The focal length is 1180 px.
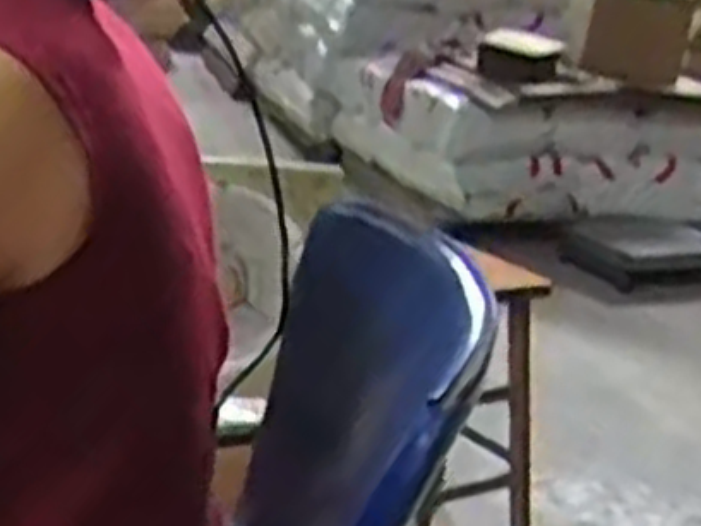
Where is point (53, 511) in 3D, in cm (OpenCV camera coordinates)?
(-22.0, 18.5, 85.7)

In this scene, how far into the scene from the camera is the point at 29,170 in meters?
0.64

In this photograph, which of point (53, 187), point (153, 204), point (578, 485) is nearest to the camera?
point (53, 187)

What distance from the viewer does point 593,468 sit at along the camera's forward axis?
2495 mm

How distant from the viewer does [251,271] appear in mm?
1847

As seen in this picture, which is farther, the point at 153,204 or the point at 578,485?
the point at 578,485

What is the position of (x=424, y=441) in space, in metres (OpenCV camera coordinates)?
(0.043, 0.105, 0.701)

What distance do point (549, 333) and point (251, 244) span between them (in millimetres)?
1145

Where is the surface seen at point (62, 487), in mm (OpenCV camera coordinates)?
(-212, 165, 850)

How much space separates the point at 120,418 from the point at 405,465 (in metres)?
0.23

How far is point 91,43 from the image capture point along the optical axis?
2.365 feet

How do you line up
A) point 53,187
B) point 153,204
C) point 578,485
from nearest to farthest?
point 53,187 < point 153,204 < point 578,485

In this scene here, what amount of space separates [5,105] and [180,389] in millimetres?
291

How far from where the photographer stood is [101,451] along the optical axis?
0.85 meters

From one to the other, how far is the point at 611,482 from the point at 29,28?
1996 mm

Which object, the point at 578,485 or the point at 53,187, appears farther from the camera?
the point at 578,485

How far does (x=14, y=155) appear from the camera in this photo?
631 millimetres

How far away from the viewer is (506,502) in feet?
6.86

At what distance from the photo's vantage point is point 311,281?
111.1 cm

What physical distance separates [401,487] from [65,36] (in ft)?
1.14

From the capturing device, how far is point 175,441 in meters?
0.86

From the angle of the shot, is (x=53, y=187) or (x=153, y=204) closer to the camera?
(x=53, y=187)

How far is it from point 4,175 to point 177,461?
0.32m
